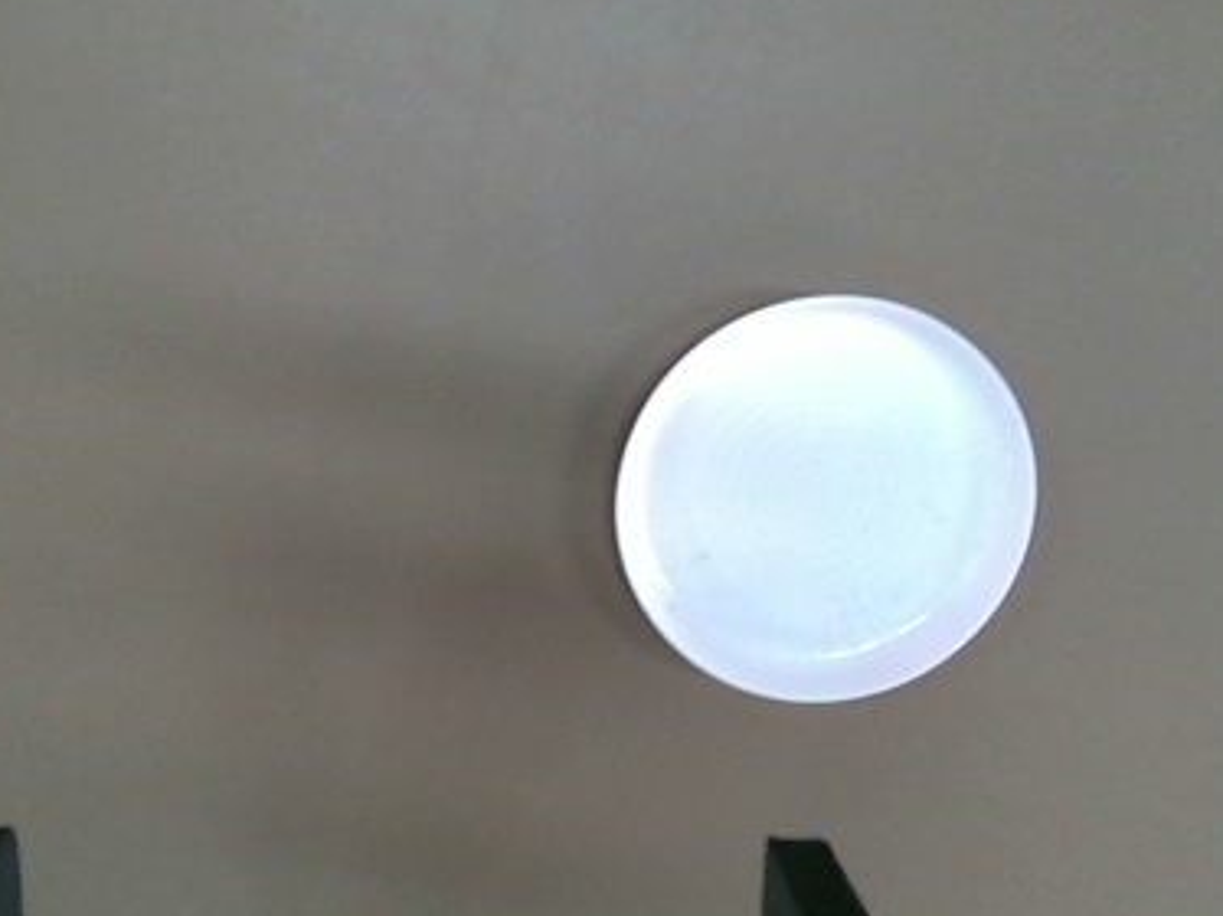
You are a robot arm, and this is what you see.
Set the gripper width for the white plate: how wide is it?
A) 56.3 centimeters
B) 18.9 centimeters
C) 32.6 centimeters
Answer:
B)
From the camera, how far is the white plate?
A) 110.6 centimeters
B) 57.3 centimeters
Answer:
B)
